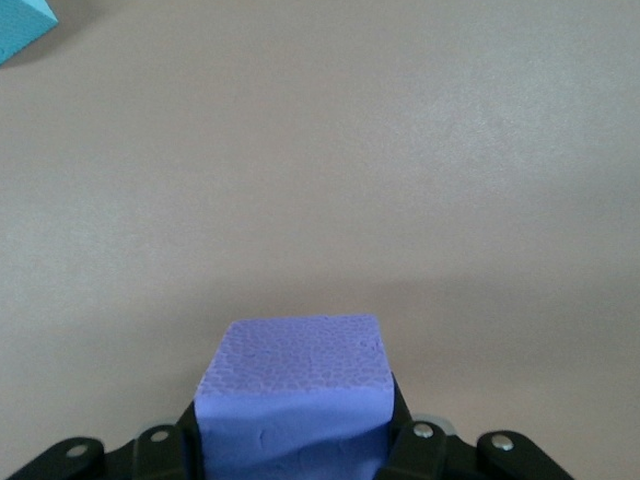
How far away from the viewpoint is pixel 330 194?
0.267 metres

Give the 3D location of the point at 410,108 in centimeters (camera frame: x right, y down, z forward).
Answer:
(5.6, -8.1, 25.9)

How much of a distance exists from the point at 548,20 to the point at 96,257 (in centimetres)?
32.4

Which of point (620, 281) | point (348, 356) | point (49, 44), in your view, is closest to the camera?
point (348, 356)

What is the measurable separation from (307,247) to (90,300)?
15.2 cm

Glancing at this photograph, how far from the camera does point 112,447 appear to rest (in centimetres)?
29.2

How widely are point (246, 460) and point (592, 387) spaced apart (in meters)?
0.236

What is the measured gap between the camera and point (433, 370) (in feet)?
0.876

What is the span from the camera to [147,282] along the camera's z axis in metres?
0.283

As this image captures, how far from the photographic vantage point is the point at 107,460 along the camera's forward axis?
111 millimetres

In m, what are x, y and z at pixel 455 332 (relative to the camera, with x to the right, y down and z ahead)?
(0.086, 0.059, 0.265)

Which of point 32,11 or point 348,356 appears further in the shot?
point 32,11

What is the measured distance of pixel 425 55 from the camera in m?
0.257

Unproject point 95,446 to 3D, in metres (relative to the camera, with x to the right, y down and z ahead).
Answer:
(-0.058, 0.053, 0.110)

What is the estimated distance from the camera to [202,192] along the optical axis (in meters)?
0.276

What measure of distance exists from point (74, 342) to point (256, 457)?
222 mm

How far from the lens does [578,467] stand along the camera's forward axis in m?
0.262

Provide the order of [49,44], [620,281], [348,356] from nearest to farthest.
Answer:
[348,356]
[620,281]
[49,44]

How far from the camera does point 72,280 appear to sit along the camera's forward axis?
28.8 cm

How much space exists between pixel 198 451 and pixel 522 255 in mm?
216

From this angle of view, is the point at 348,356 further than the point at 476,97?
No

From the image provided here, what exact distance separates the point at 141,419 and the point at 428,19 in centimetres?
32.0

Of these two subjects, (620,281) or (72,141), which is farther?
(72,141)
